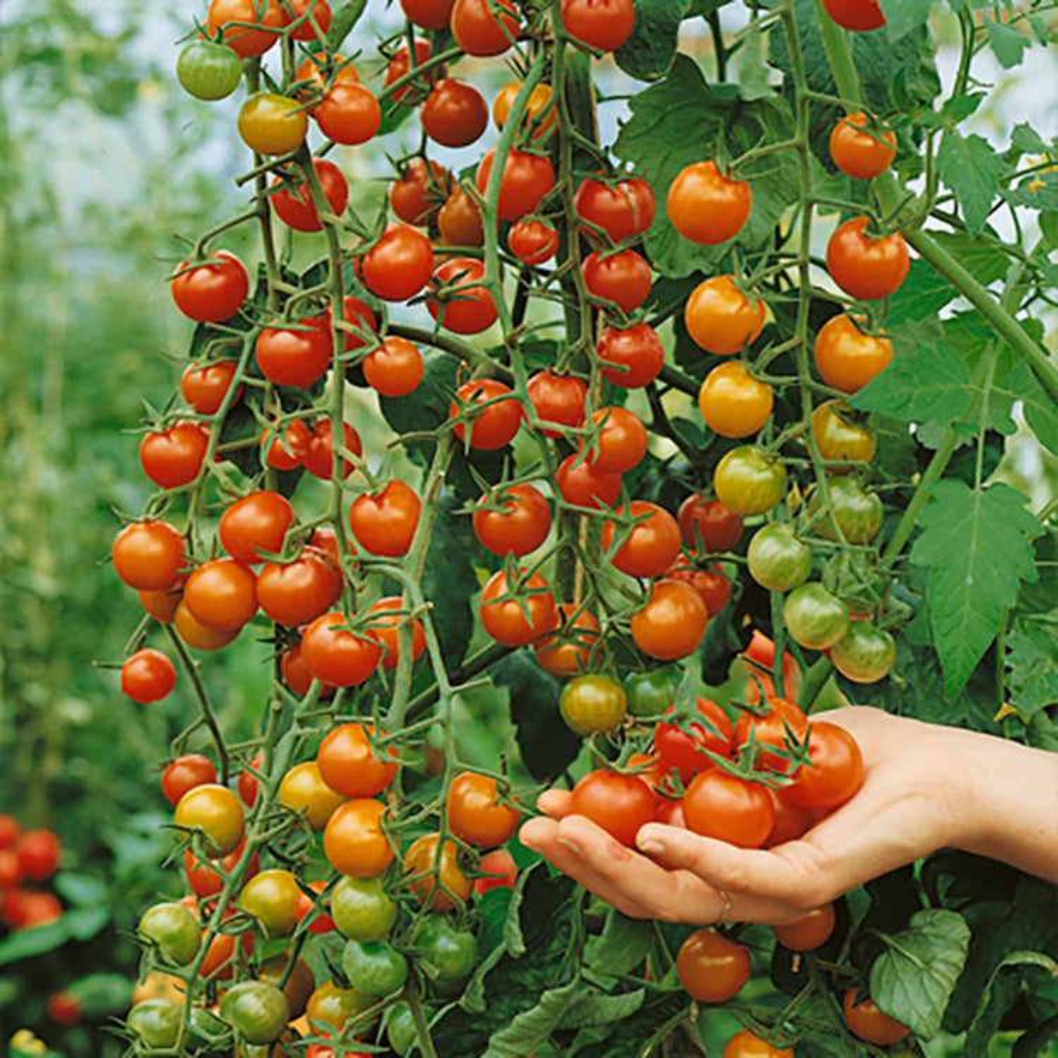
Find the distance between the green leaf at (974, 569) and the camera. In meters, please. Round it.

0.84

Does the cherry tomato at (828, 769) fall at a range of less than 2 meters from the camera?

Yes

